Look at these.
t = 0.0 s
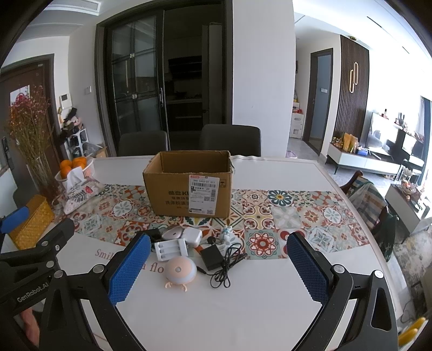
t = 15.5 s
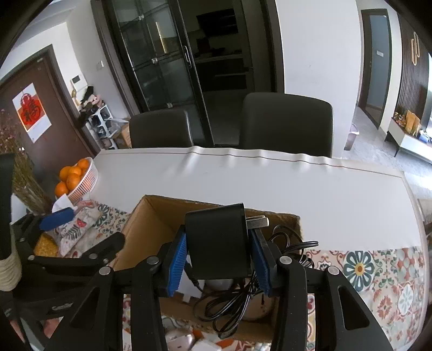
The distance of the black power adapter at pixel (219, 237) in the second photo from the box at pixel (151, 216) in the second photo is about 20.7 cm.
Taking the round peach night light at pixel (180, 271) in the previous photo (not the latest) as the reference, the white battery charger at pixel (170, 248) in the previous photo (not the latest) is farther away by 5.8 cm.
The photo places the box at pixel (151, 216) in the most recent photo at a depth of 27.2 cm.
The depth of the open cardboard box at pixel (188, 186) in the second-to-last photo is 42.5 cm.
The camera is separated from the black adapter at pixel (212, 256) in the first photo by 35.5 cm.
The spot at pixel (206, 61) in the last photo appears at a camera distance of 251.7 cm.
